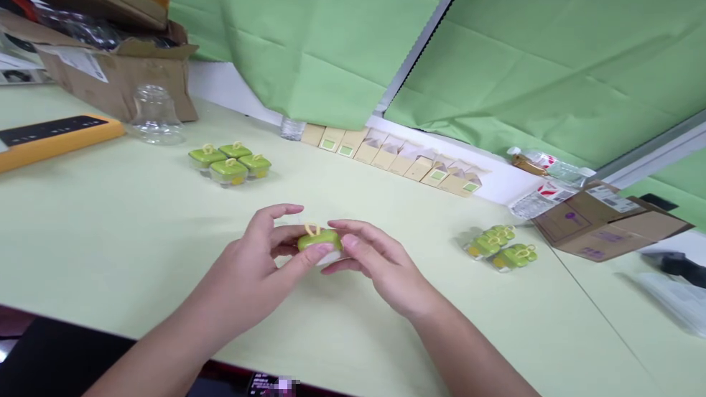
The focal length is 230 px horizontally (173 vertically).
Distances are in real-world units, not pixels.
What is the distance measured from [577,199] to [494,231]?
1.146 feet

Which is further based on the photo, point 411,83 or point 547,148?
point 547,148

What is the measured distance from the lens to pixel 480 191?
2.218 feet

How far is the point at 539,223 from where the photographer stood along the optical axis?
2.112 ft

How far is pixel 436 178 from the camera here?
623 millimetres

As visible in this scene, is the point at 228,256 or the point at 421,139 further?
the point at 421,139

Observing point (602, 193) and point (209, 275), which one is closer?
point (209, 275)

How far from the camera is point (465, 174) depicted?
631 mm

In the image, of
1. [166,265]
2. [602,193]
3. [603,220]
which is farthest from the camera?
[602,193]

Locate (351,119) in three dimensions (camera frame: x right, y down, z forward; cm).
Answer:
(-0.4, -25.2, 53.0)

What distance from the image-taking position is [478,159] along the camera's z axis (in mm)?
595

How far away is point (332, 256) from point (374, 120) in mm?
498

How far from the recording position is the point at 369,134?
0.602 metres

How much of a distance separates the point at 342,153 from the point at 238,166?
314mm

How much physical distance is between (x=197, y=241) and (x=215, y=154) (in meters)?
0.182

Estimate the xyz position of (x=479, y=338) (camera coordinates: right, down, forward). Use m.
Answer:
(0.115, 0.167, 0.209)

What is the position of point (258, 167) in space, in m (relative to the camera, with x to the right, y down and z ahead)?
(-0.164, -0.074, 0.398)

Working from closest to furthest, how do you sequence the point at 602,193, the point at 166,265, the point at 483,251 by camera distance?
the point at 166,265
the point at 483,251
the point at 602,193

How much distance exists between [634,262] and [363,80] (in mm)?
1041

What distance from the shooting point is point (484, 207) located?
660 mm

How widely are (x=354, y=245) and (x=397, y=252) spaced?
4.9 cm

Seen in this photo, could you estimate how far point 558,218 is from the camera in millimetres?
598

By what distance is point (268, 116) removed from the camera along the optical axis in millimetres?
651
